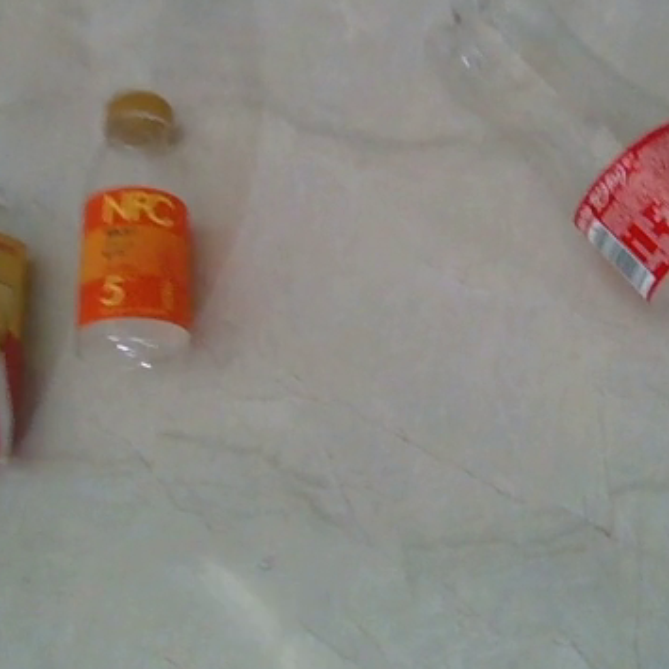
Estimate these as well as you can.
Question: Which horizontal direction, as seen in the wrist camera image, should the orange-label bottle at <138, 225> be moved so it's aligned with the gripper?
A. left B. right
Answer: B

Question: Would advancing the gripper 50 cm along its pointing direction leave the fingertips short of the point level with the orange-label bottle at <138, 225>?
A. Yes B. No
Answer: B

